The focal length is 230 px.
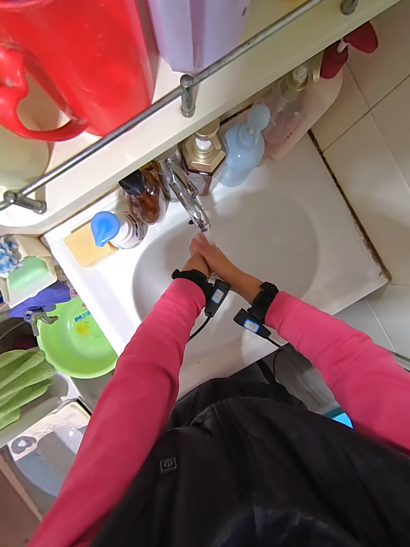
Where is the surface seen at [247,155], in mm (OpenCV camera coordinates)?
(75, -212, 422)

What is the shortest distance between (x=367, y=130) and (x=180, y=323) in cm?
44.4

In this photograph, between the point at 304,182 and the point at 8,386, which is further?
the point at 8,386

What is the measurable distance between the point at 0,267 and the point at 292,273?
0.60 meters

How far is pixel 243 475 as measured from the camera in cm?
20.5

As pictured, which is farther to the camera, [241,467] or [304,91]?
[304,91]

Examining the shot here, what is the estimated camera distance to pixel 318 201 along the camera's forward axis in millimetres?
524

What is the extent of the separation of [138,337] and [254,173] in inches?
17.33

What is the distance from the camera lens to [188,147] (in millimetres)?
365

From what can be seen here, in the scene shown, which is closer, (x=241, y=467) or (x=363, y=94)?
(x=241, y=467)

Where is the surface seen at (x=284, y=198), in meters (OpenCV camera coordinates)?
(0.184, -0.174, 0.543)

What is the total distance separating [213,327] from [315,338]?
28.6 centimetres

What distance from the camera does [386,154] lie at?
15.30 inches

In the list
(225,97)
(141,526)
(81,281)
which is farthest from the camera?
(81,281)

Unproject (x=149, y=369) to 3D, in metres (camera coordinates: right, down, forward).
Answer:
(-0.070, 0.121, 0.286)

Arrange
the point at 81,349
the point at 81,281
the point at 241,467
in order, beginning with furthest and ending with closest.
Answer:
the point at 81,349
the point at 81,281
the point at 241,467

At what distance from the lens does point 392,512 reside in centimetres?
15.4

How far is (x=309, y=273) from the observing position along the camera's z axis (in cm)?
54.9

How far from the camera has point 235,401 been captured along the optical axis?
0.32m

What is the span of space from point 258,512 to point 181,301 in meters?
0.29

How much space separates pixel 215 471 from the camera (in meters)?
0.20

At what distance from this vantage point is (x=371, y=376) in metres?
0.29

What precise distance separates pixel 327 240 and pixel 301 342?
0.27m
